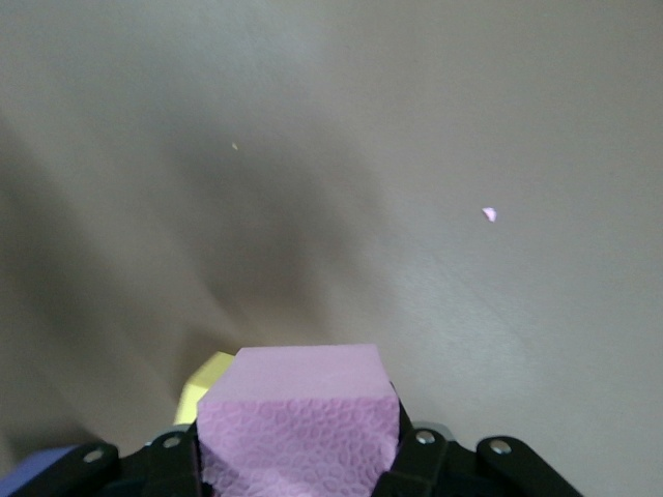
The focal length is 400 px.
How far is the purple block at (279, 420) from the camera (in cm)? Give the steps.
True span ~ 5.8 cm
Opposite edges: (198, 420), (398, 420)
Span in pixels = 398 - 198 = 200 px
Depth = focal length * true span / span in pixels = 400 * 5.8 / 200 = 11.6 cm
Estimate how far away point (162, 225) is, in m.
0.295
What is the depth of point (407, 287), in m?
0.289
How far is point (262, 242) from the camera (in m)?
0.292
